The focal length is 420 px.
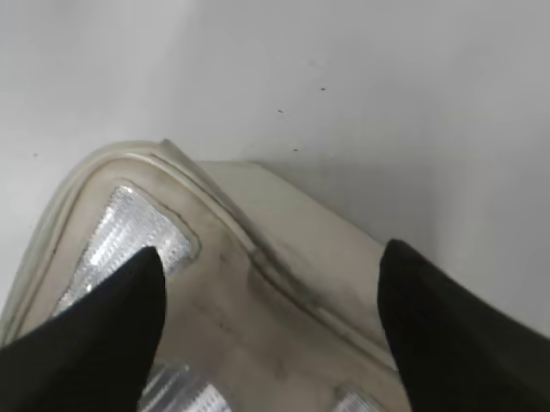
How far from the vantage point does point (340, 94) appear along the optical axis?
0.258 meters

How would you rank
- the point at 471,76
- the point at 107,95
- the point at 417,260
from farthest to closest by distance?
the point at 107,95
the point at 471,76
the point at 417,260

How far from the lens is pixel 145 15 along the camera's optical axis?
0.970 feet

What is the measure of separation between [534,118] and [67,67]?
1.031ft

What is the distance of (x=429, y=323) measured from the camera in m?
0.088

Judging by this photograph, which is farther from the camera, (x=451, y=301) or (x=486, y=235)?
(x=486, y=235)

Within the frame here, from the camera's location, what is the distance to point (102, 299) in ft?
0.291

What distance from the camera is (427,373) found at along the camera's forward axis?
90mm

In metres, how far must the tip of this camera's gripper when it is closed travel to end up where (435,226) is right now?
0.158

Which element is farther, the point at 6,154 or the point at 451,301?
the point at 6,154

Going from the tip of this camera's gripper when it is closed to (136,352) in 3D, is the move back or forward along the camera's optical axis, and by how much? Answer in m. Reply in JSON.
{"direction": "back", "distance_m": 0.023}

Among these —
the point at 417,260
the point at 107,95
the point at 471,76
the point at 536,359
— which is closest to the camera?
the point at 536,359

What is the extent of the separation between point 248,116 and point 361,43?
8.3 centimetres

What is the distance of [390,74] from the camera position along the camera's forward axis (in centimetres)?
24.9

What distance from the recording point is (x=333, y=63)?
0.258m

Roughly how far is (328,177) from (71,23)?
22.4 centimetres

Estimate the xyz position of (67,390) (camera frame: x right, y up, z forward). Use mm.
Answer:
(-33, -31, 66)

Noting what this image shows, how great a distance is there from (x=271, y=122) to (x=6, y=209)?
23.7 cm

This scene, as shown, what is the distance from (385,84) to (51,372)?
0.229 metres

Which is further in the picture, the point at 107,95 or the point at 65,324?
the point at 107,95

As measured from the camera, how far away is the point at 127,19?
30.0 cm

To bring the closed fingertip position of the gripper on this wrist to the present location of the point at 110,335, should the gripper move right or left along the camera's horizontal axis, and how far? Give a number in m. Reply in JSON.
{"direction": "left", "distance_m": 0.032}

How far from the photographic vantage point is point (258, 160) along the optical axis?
0.278m

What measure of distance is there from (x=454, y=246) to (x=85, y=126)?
0.269 meters

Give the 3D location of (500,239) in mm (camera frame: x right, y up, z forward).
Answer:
(125, -27, 238)

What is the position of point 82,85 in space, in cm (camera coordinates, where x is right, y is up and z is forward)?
(-14.4, 7.8, 31.6)

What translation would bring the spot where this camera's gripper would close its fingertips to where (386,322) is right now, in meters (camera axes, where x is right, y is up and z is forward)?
(0.031, -0.010, -0.007)
